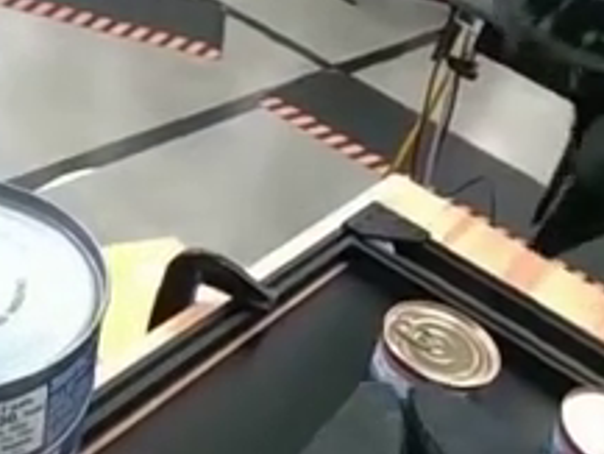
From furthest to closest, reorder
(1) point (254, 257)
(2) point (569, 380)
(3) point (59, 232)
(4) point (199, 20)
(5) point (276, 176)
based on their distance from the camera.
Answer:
(4) point (199, 20), (5) point (276, 176), (1) point (254, 257), (2) point (569, 380), (3) point (59, 232)

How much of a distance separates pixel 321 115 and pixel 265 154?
0.389m

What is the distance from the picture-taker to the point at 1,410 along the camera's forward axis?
0.201 meters

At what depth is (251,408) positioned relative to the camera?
593 mm

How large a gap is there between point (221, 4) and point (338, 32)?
0.475 m

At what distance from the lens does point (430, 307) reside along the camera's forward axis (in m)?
0.658

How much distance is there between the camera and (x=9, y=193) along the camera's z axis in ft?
0.842

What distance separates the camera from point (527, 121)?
330.8 cm

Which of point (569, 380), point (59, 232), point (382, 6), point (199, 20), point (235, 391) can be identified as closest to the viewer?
point (59, 232)

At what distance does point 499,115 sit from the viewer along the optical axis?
3.285 meters

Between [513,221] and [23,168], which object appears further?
[513,221]

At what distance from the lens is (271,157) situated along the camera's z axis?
8.867ft

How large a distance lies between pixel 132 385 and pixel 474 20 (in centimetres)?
65.1

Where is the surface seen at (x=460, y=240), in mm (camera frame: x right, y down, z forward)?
(147, 13, 832)

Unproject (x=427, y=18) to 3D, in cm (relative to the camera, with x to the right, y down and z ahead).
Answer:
(56.9, -94.0, 410.2)

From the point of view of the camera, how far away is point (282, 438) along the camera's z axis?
1.890ft

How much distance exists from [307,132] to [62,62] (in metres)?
0.784

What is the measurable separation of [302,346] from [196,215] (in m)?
1.722

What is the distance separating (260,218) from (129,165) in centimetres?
38.2

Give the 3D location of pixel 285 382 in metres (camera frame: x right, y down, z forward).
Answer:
(-0.011, 0.108, 0.619)

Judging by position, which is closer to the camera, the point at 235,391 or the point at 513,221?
the point at 235,391

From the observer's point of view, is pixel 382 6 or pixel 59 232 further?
pixel 382 6

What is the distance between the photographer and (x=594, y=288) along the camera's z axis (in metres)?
0.826
